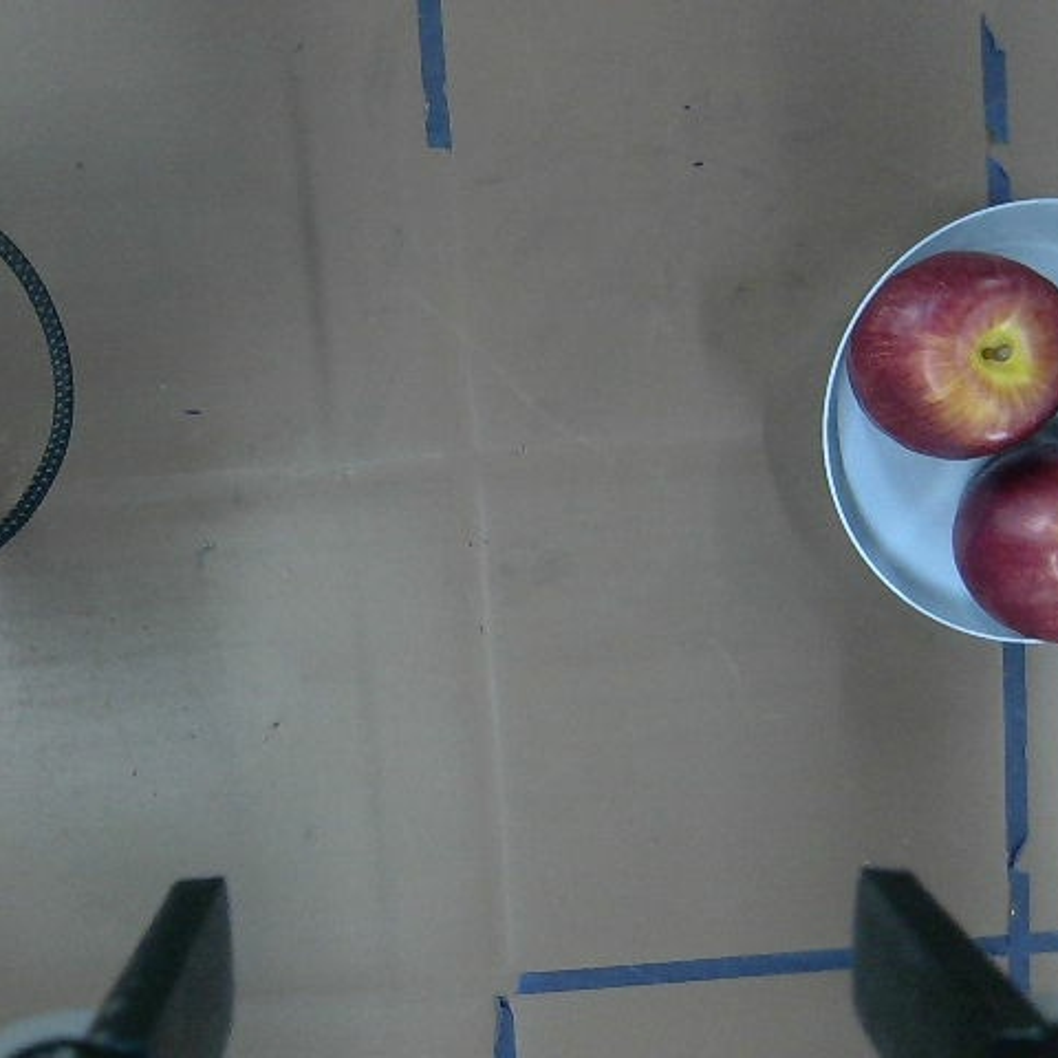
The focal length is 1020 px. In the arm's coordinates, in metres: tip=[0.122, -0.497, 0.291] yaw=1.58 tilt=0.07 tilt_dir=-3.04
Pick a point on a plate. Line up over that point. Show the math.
Plate: at (893, 494)
Spot straight below the gripper: (495, 644)
Error right in the image ≈ 0.168 m
Error up in the image ≈ 0.062 m
Image right, in the arm's axes = (cos(yaw), sin(yaw)) = (cos(1.58), sin(1.58)) = (-0.009, 1.000)
Image up, in the arm's axes = (-sin(yaw), cos(yaw)) = (-1.000, -0.009)
Move = error right × image right + error up × image up = 0.168 × (-0.009, 1.000) + 0.062 × (-1.000, -0.009) = (-0.064, 0.167) m
New position = tip + move = (0.122, -0.497) + (-0.064, 0.167) = (0.058, -0.330) m
Length of the move = √((-0.064)² + 0.167²) = 0.179 m
Lined up to begin with (within 0.02 m)? 0.179 ≥ 0.02, so no
